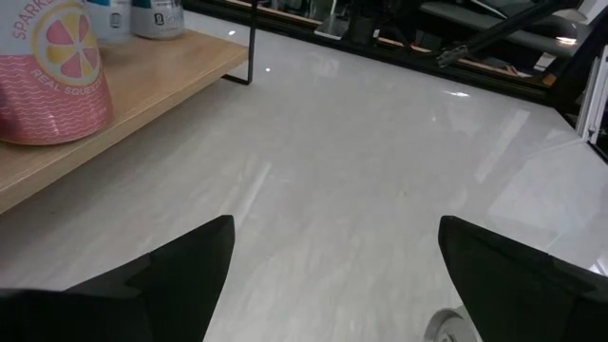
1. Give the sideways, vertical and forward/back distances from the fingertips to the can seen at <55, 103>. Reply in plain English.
Looks like 143 mm left, 36 mm up and 67 mm forward.
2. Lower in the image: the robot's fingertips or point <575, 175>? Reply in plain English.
The robot's fingertips are lower in the image.
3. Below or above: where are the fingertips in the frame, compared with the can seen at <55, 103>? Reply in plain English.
The fingertips appear below the can seen at <55, 103> in the frame.
